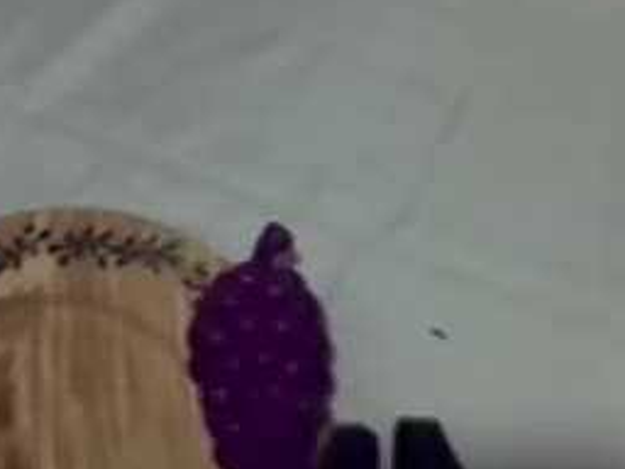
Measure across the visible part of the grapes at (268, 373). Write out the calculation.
Actual size ≈ 6.0 cm
Endpoints: (201, 395), (334, 353)
Size in pixels = √((334 − 201)² + (395 − 353)²) = 139 px
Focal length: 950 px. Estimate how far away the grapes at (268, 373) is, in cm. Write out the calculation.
Depth = focal length × actual size ÷ size in pixels = 950 × 6.0 ÷ 139 = 41.0 cm
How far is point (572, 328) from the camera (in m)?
0.454
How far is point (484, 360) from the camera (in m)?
0.449
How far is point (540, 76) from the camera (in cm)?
51.8
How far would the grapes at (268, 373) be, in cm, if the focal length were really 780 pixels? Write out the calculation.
Depth = focal length × actual size ÷ size in pixels = 780 × 6.0 ÷ 139 = 33.7 cm
